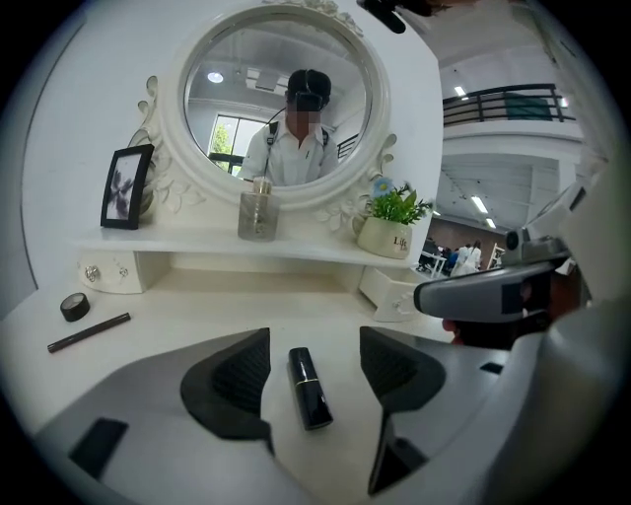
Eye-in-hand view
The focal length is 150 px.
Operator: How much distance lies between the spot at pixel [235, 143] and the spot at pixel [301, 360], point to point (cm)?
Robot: 39.9 centimetres
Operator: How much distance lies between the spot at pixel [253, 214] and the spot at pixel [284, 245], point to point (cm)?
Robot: 7.1 centimetres
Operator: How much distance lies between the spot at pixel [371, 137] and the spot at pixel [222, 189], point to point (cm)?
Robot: 35.8 centimetres
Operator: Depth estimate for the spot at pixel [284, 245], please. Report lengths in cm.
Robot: 24.9 centimetres
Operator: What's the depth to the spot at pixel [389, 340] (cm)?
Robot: 6.5 centimetres
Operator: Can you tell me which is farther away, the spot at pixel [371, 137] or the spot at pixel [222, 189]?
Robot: the spot at pixel [371, 137]
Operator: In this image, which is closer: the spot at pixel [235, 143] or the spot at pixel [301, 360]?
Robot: the spot at pixel [301, 360]
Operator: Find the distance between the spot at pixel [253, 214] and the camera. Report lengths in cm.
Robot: 21.7 centimetres
